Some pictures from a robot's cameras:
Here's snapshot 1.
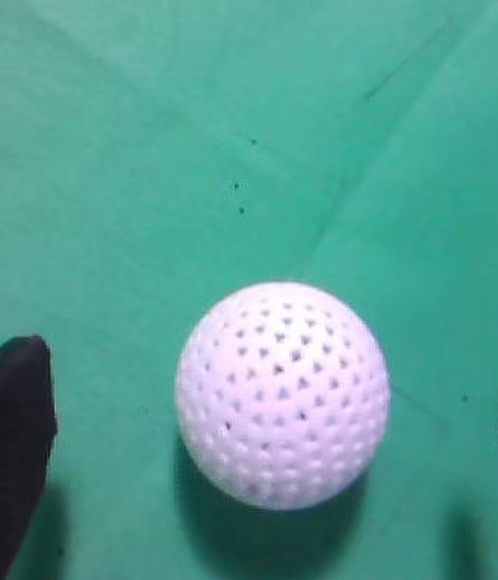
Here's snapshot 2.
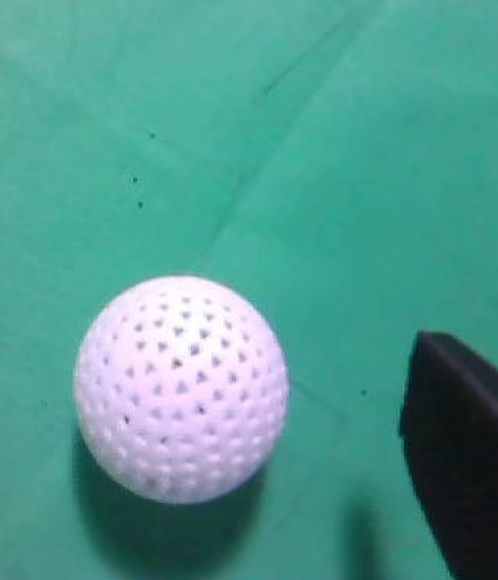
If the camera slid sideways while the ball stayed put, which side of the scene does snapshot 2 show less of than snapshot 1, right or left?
left
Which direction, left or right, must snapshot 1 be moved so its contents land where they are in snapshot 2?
left
